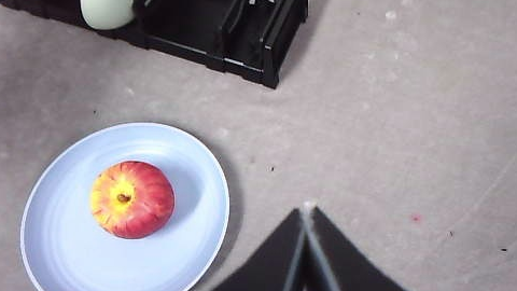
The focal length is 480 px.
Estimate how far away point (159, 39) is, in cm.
57.6
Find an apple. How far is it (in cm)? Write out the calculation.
Position in the image: (133, 197)
Edge pixels: (91, 199), (173, 199)
Size in pixels = 173 - 91 = 82 px
Actual size ~ 7.3 cm
Distance = focal length * actual size / size in pixels = 480 * 7.3 / 82 = 42.7 cm
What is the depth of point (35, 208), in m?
0.495
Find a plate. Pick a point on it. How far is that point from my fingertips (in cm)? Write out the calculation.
Where the fingertips would meet: pixel (307, 220), depth ~ 13.4 cm
Plate: pixel (87, 271), depth ~ 47.0 cm
Forward = object depth - fingertip depth = 47.0 - 13.4 = 33.6 cm
Right of the fingertips ~ -21.2 cm
Down from the fingertips ~ 11.3 cm
Total distance = sqrt(forward**2 + right**2 + down**2) = sqrt(33.6**2 + (-21.2)**2 + 11.3**2) = 41.3 cm
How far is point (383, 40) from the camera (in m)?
0.608
